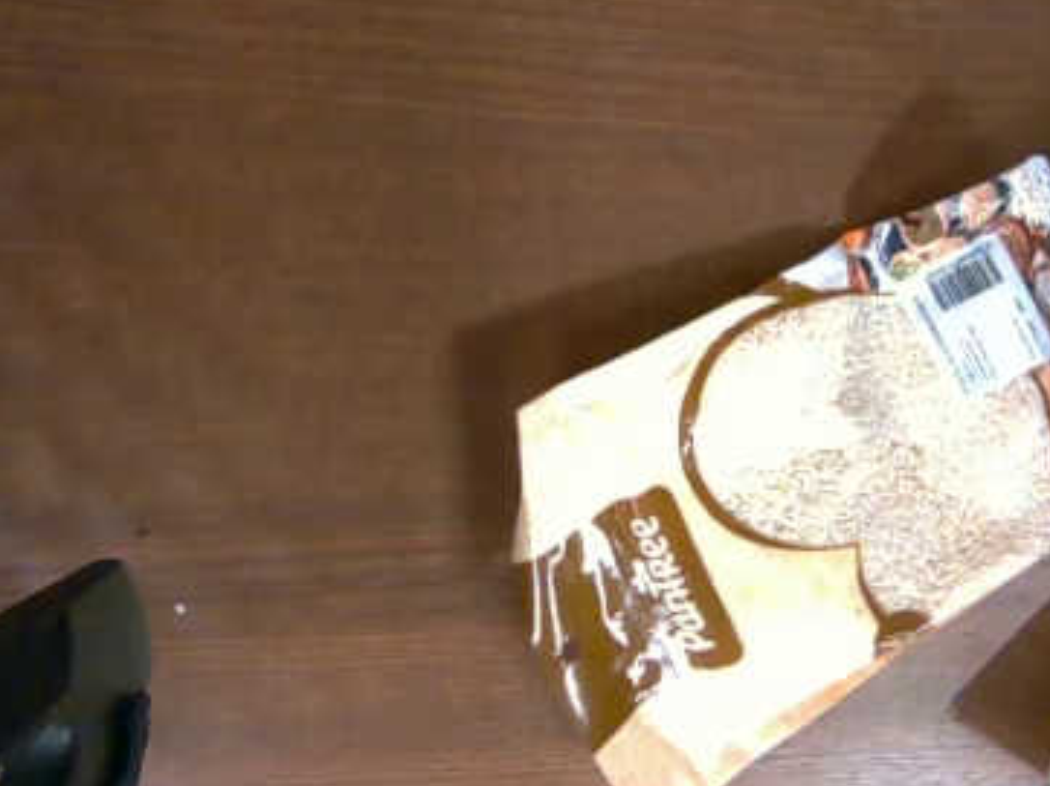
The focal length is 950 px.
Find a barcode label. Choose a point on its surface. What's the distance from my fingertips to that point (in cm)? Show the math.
Where the fingertips would meet: at (608, 608), depth ≈ 9.5 cm
Barcode label: at (973, 303), depth ≈ 33.2 cm
Ahead = object depth - fingertip depth = 33.2 - 9.5 = 23.7 cm
Right of the fingertips ≈ 12.6 cm
Down from the fingertips ≈ -2.4 cm
Total distance = √(ahead² + right² + down²) = √(23.7² + 12.6² + (-2.4)²) = 26.9 cm
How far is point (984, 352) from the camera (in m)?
0.333
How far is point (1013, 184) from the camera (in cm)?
32.2
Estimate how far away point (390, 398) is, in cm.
31.9
